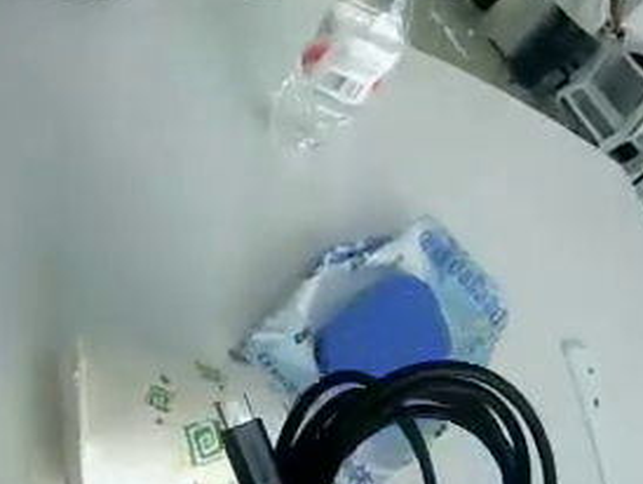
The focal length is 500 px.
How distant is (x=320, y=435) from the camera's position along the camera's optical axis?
12.6 cm

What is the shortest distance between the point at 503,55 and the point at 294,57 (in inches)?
156.72

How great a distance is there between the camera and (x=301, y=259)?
1.027 feet

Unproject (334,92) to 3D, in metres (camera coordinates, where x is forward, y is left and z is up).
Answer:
(0.327, -0.010, 0.101)

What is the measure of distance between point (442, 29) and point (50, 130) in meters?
3.721

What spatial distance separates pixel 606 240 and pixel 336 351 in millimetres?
539

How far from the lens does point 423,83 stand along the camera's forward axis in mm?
583

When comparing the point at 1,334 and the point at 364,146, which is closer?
the point at 1,334

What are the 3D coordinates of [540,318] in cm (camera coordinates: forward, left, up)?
(41.8, -20.0, -6.5)

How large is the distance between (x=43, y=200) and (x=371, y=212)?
0.232 metres

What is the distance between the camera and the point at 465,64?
321.0 centimetres

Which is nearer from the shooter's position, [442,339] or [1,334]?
[1,334]

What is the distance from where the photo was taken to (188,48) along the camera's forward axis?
0.396 m

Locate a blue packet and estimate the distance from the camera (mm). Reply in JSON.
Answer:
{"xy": [381, 313], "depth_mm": 300}

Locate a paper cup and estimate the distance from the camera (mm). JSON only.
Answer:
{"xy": [146, 431], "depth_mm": 149}

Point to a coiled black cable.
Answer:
[435, 471]

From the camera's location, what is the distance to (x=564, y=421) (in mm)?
355

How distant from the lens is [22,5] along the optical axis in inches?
13.16

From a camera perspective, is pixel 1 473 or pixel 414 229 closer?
pixel 1 473

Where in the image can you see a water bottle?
(341, 50)

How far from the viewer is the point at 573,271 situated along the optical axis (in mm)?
507
